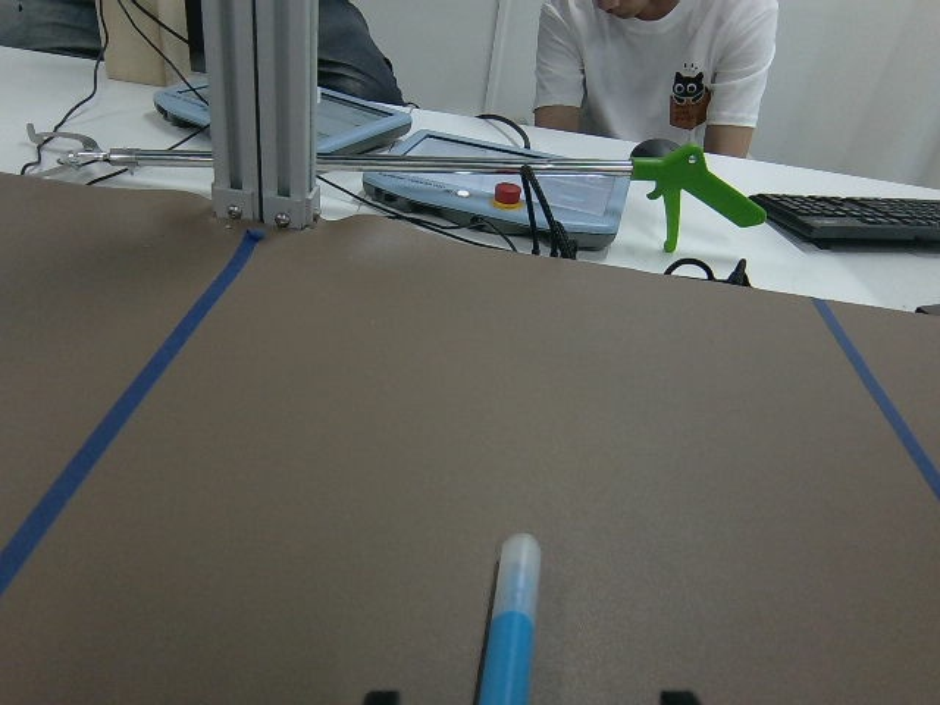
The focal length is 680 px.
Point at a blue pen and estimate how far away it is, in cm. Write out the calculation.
Position in the image: (507, 661)
Edges: (491, 618), (533, 623)
Size in pixels = √((533 − 491)² + (623 − 618)²) = 42 px
Real size ≈ 1.5 cm
Depth = focal length × real size / size in pixels = 680 × 1.5 / 42 = 24.3 cm
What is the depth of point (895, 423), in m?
0.39
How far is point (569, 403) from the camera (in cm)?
36.1
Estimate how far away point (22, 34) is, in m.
1.15
